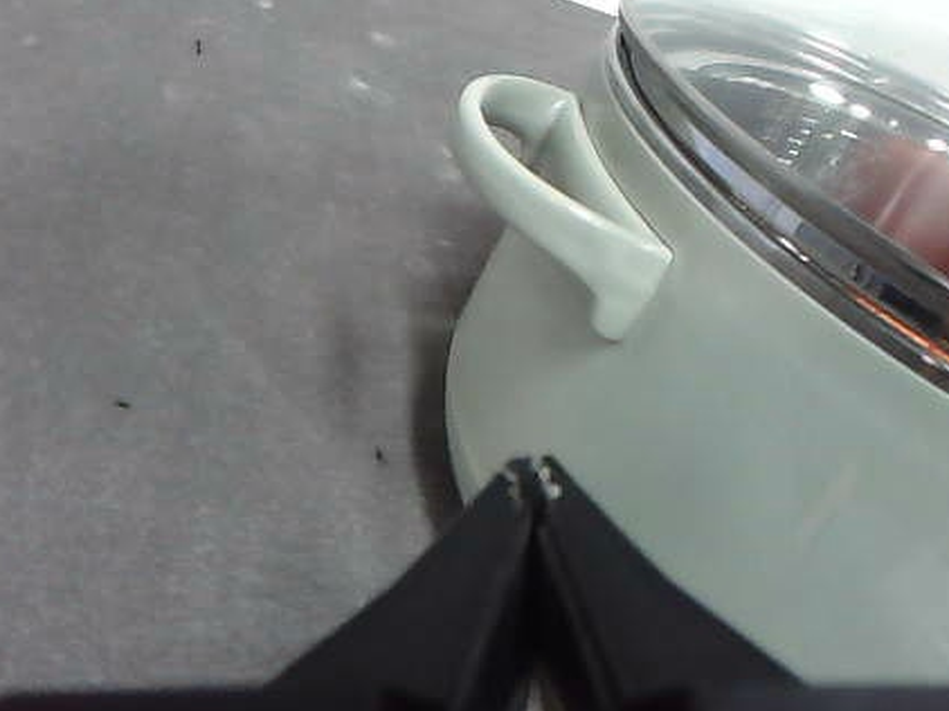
Hey, is the hand aimed at the steamer at pixel (785,421) to within about 3 cm? Write 1 for yes and 0 for no.
0
How far forward along the gripper's pointing direction does the steamer at pixel (785,421) sit relative to the gripper's fingertips?
~5.7 cm
